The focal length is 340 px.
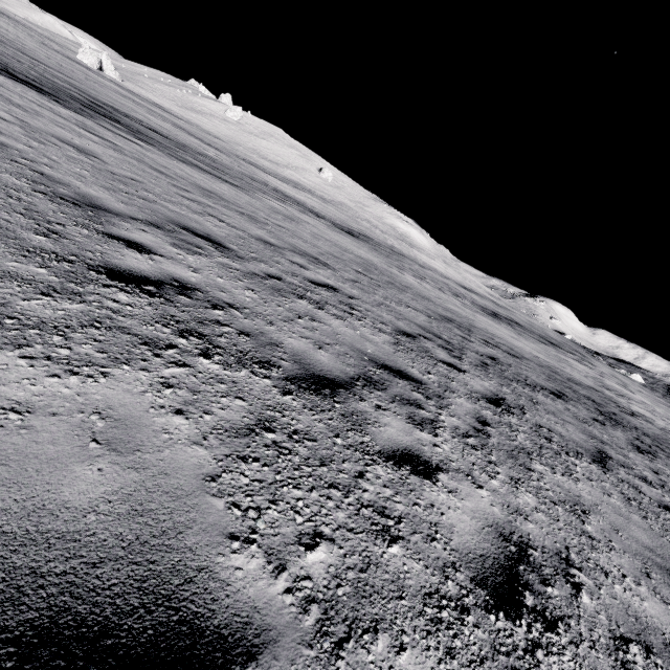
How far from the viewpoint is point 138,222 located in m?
4.99

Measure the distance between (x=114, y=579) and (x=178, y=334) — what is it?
78.4 inches

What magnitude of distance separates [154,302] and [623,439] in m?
11.4

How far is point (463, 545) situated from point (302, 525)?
130cm

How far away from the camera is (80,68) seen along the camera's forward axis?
130ft

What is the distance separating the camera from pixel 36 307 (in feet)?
7.84

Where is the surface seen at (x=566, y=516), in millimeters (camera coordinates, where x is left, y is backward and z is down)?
(-2485, -3590, 1946)

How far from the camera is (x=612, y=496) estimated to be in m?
4.80

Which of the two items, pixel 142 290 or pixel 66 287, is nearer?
pixel 66 287

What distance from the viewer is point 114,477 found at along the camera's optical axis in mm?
1637

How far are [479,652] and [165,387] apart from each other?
2.42 m

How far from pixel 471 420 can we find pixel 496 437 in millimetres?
383

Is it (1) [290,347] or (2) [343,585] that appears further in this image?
(1) [290,347]

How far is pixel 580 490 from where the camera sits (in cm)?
441

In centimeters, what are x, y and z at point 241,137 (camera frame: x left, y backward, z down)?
(1879, -6719, -3958)

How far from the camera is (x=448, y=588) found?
204cm

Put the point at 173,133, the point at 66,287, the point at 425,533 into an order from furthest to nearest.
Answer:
1. the point at 173,133
2. the point at 66,287
3. the point at 425,533

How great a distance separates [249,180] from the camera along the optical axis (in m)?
24.1

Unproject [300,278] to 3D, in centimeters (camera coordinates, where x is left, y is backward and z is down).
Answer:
(70, -685, -115)

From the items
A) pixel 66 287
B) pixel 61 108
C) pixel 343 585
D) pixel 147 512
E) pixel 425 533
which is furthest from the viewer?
pixel 61 108

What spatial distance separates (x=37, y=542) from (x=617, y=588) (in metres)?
4.17

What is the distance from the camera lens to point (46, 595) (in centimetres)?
118

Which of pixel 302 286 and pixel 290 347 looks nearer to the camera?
pixel 290 347
